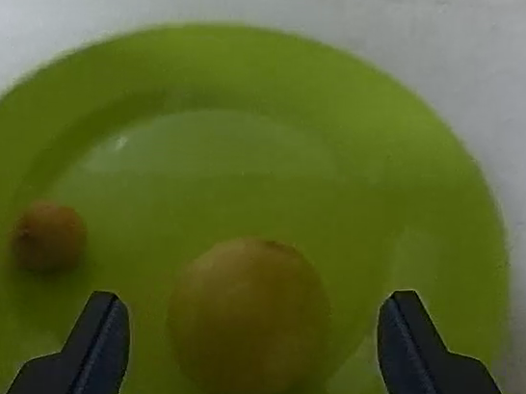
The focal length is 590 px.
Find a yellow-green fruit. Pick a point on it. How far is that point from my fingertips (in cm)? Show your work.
Where the fingertips would meet: at (260, 306), depth ≈ 12.9 cm
Yellow-green fruit: at (248, 318), depth ≈ 15.8 cm
Forward = object depth − fingertip depth = 15.8 − 12.9 = 2.9 cm
Right of the fingertips ≈ -0.3 cm
Down from the fingertips ≈ 1.2 cm
Straight-line distance = √(forward² + right² + down²) = √(2.9² + (-0.3)² + 1.2²) = 3.2 cm
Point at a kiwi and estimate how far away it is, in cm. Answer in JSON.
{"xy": [50, 236], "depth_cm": 19.3}
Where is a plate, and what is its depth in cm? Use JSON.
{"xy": [342, 138], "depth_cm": 25.5}
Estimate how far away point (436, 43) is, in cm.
31.9
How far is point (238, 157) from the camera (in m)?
0.25
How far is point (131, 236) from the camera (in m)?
0.22
